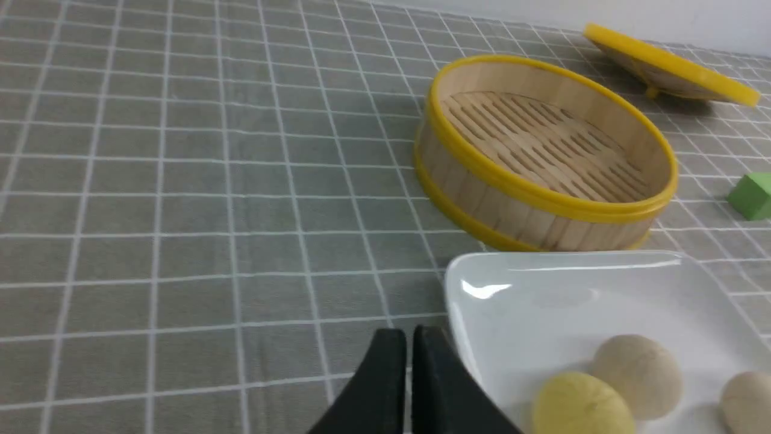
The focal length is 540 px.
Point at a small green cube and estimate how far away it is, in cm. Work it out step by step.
Location: (750, 193)
Opposite edges: (749, 173), (749, 219)
Span in the image = 219 − 173 = 46 px
Actual span ≈ 4.6 cm
Depth = focal length × actual span / span in the image = 540 × 4.6 / 46 = 54.0 cm
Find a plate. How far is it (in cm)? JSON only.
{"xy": [539, 305], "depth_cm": 39.4}
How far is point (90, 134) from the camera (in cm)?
42.9
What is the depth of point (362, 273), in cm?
38.9
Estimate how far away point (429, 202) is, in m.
0.461
